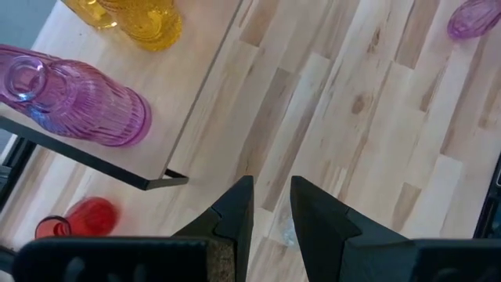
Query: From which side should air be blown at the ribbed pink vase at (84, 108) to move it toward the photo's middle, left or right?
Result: left
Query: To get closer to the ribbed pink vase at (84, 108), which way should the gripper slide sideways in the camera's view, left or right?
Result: left
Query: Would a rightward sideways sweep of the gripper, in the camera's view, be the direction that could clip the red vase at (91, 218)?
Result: no
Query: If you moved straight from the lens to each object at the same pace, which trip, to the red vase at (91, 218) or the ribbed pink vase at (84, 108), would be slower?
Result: the red vase
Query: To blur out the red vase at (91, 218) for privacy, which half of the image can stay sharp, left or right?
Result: right
